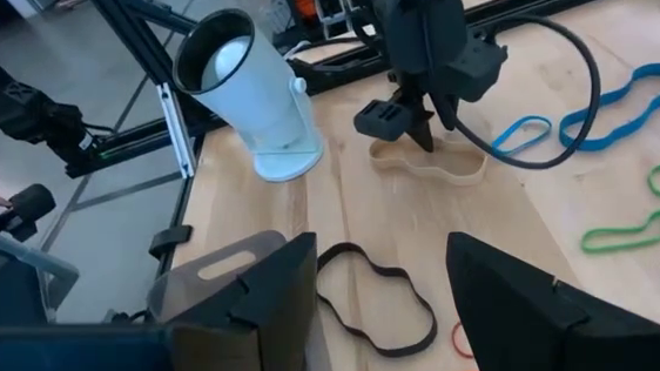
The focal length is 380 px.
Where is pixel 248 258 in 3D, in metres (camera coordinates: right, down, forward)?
(-0.077, 0.069, 0.364)

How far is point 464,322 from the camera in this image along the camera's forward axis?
3.68 inches

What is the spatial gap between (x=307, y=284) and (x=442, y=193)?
0.344 meters

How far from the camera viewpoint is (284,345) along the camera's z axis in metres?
0.074

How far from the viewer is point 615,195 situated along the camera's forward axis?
34.0cm

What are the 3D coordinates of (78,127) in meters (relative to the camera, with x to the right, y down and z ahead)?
(-0.447, -0.103, 0.689)

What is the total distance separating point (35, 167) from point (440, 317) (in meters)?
3.312

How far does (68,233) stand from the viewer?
2076 mm

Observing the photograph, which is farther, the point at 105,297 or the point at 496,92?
the point at 105,297

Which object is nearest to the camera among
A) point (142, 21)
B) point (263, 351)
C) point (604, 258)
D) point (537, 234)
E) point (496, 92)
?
point (263, 351)

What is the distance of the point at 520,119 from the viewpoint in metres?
0.440

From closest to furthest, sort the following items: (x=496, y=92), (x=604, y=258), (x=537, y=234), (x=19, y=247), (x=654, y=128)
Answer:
(x=604, y=258), (x=537, y=234), (x=654, y=128), (x=496, y=92), (x=19, y=247)

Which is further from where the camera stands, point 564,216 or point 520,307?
point 564,216

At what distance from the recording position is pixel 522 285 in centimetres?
7.1

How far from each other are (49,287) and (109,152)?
63.7 centimetres

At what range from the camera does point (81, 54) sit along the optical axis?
4143 mm

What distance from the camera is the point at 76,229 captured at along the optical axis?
6.782 feet

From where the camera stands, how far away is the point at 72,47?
4.444 meters

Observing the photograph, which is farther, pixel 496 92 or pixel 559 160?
pixel 496 92

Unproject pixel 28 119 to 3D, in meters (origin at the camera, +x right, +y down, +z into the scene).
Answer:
(-0.494, -0.109, 0.639)

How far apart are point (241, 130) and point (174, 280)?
0.193m

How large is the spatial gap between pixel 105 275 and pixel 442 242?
1.801 m

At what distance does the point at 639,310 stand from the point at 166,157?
233.1 cm
